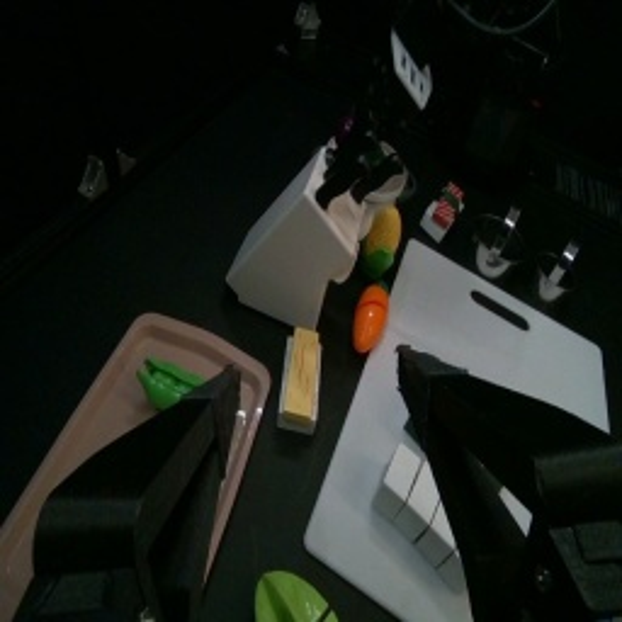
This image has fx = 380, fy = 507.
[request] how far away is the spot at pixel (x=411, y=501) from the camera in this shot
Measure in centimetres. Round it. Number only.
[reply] 30
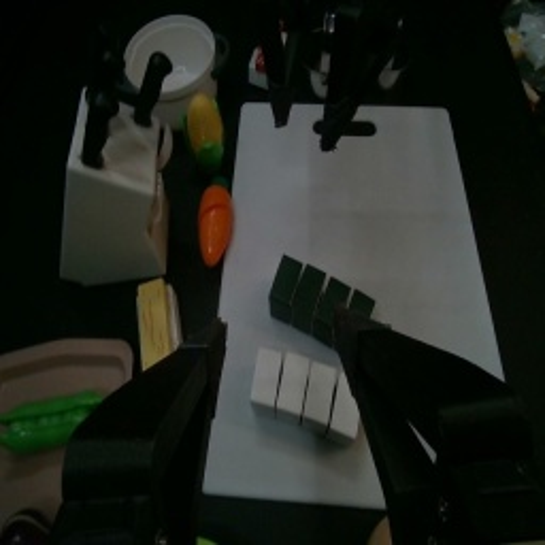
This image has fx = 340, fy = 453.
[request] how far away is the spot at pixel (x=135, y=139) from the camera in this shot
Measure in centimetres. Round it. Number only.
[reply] 28
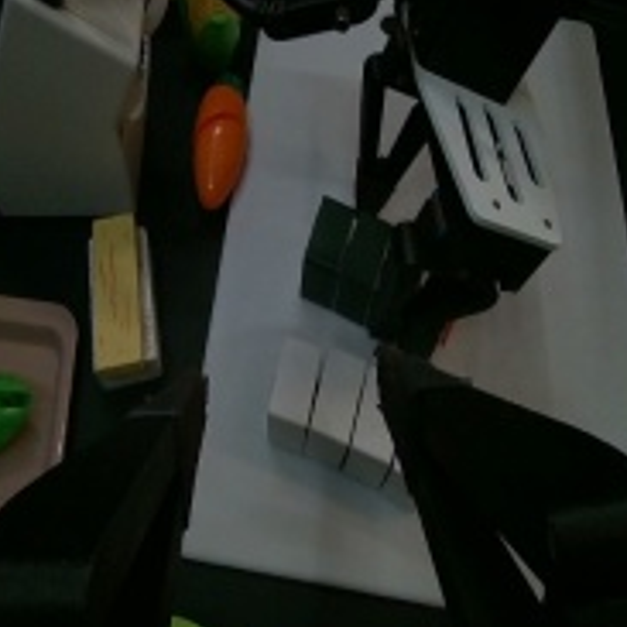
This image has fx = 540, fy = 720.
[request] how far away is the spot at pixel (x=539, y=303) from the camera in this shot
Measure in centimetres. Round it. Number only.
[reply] 35
